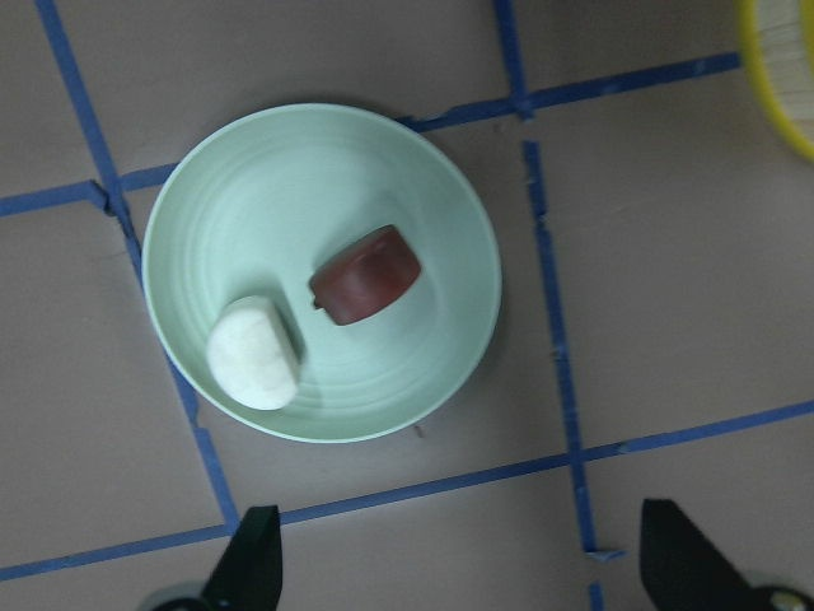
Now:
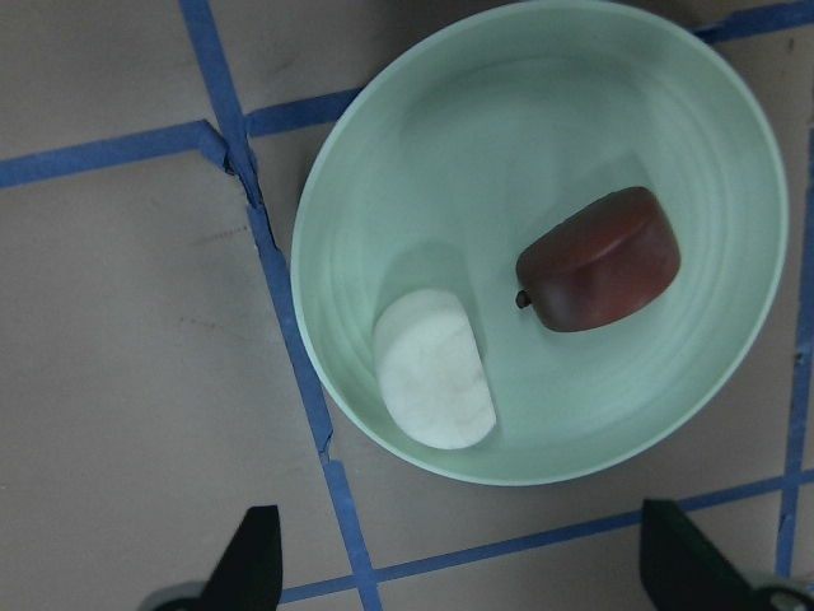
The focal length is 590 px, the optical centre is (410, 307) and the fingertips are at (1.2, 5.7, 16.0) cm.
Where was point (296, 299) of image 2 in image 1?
[149, 301]
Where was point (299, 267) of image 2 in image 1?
[149, 280]
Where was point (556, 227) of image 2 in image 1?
[342, 252]
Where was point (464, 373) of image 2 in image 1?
[265, 352]
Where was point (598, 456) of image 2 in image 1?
[388, 422]
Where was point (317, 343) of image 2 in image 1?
[168, 333]
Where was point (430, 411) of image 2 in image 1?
[243, 379]
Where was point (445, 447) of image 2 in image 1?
[260, 407]
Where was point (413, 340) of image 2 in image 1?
[226, 328]
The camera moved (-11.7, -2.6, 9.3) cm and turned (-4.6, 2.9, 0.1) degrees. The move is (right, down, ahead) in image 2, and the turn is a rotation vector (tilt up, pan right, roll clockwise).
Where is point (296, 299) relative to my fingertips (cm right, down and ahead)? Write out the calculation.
Same point in image 1: (149, 301)
Lens distortion: small
With the camera's turn undone = (149, 301) rotated by (4.6, -2.9, -0.1) degrees = (111, 253)
Disparity in x = 111 - 296 = -185 px
Pixels from centre = 111 - 410 = -299 px
Depth = (focal length * move right - pixels from centre * move ahead) / disparity = (590 * (-11.7) - (-299) * 9.3) / (-185) = (-6903 - (-2780.7)) / (-185) = -4122.3 / (-185) = 22.3 cm
Right of the camera = (x - centre x) * depth / focal length = (296 - 410) * 22.3 / 590 = -4.3 cm
Down from the camera = (y - centre y) * depth / focal length = (299 - 307) * 22.3 / 590 = -0.3 cm
From the fingertips = (right, down, depth) - fingertips = (-4.3, -0.3, 22.3) - (1.2, 5.7, 16.0) = (-5.5, -6.0, 6.3) cm
Would closing now pinch that exact spot? no
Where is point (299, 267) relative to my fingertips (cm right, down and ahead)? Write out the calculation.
Same point in image 1: (149, 280)
Lens distortion: small
With the camera's turn undone = (149, 280) rotated by (4.6, -2.9, -0.1) degrees = (110, 231)
Disparity in x = 110 - 299 = -189 px
Pixels from centre = 110 - 410 = -300 px
Depth = (focal length * move right - pixels from centre * move ahead) / disparity = (590 * (-11.7) - (-300) * 9.3) / (-189) = (-6903 - (-2790)) / (-189) = -4113 / (-189) = 21.8 cm
Right of the camera = (x - centre x) * depth / focal length = (299 - 410) * 21.8 / 590 = -4.1 cm
Down from the camera = (y - centre y) * depth / focal length = (267 - 307) * 21.8 / 590 = -1.5 cm
From the fingertips = (right, down, depth) - fingertips = (-4.1, -1.5, 21.8) - (1.2, 5.7, 16.0) = (-5.3, -7.2, 5.8) cm
Would closing now pinch that exact spot? no
